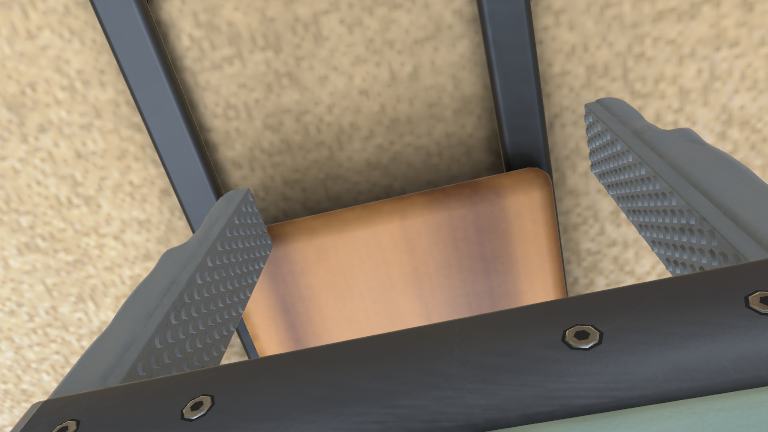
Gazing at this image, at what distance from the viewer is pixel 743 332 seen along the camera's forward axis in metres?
0.060

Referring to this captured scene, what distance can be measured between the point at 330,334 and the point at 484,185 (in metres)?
0.086

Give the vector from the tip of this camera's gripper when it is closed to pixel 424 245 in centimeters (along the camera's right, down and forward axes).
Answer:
(0.4, 2.3, 2.1)

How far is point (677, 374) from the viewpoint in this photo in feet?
0.189

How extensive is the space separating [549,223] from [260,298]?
0.114m

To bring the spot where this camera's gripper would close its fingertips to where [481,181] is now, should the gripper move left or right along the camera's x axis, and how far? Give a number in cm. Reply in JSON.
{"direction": "right", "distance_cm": 2.4}

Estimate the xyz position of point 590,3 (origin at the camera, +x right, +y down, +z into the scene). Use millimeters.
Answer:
(73, -75, 197)

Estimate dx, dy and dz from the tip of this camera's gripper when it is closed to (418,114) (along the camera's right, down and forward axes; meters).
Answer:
(0.002, -0.027, 0.030)

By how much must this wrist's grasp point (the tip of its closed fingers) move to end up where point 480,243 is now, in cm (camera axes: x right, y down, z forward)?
(2.5, 2.2, 2.0)

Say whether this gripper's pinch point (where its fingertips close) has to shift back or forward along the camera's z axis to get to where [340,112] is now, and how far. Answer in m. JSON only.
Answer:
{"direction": "forward", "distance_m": 0.031}

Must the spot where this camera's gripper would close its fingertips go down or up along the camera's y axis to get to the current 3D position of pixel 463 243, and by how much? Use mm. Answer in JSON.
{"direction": "down", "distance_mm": 22}

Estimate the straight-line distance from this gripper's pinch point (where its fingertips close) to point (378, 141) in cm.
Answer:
4.2

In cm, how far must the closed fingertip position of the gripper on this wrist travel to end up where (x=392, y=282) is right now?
4.8

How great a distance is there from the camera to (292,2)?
19.9 cm

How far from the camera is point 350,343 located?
0.254 feet

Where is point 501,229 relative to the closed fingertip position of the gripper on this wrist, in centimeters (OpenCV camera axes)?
(3.2, 1.7, 1.8)

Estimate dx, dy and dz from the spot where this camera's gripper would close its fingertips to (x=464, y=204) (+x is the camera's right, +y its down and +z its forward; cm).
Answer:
(1.8, 0.8, 1.4)

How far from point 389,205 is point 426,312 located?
47mm

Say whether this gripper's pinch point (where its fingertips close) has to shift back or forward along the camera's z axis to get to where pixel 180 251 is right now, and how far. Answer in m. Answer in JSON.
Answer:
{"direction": "back", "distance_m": 0.033}

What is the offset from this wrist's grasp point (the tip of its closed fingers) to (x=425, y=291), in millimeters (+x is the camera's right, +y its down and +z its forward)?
(5, 41, 30)
